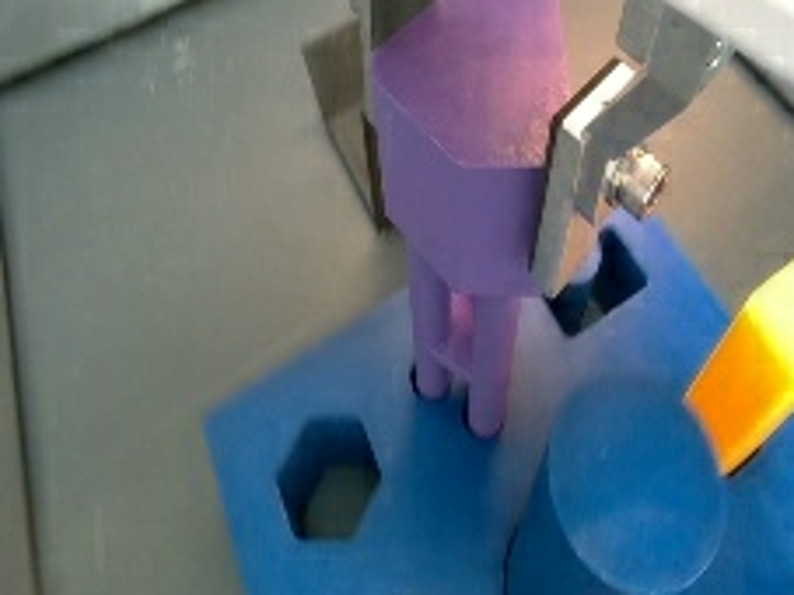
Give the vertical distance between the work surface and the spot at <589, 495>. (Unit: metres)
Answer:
0.148
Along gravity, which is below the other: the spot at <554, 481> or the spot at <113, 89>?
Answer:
spot at <113, 89>
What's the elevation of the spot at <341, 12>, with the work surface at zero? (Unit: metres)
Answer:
0.000
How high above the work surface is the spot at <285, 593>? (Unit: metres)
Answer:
0.049
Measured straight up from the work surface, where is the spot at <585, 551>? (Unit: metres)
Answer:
0.148
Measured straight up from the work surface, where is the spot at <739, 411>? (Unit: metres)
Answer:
0.123
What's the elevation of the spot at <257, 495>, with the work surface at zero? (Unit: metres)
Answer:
0.049
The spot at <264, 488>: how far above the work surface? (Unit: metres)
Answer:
0.049
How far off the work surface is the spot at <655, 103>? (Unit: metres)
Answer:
0.202
